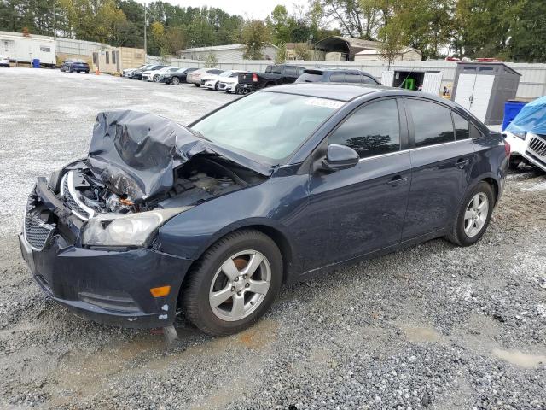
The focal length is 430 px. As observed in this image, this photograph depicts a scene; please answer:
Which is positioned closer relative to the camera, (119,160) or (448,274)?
(119,160)

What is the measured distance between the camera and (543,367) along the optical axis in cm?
279

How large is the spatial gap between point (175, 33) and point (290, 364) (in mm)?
77926

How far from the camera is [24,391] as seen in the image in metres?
2.37

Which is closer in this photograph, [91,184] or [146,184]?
[146,184]

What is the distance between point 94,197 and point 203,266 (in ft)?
3.58

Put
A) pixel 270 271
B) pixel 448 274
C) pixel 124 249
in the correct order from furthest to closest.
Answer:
pixel 448 274 > pixel 270 271 > pixel 124 249

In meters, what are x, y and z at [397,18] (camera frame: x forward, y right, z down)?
(46.16, 13.34, -20.03)

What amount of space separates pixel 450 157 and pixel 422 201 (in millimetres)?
543

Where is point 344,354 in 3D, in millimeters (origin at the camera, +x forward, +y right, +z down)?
(2805, 465, 978)

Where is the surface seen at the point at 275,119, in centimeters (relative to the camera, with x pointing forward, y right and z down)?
(359, 2, -72)

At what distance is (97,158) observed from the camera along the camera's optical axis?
3.50m

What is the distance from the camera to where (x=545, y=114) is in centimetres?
754

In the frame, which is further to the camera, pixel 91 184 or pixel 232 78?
pixel 232 78

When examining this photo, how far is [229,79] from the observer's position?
26.1 m

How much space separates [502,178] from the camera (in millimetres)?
4676

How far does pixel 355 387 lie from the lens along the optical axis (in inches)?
99.2

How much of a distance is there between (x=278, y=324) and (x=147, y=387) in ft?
3.34

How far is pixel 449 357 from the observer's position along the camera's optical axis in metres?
2.83

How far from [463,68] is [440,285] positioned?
15.1 metres

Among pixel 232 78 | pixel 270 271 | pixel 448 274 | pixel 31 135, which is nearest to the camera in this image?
pixel 270 271

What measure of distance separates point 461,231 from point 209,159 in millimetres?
2848

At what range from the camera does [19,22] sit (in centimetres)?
7681
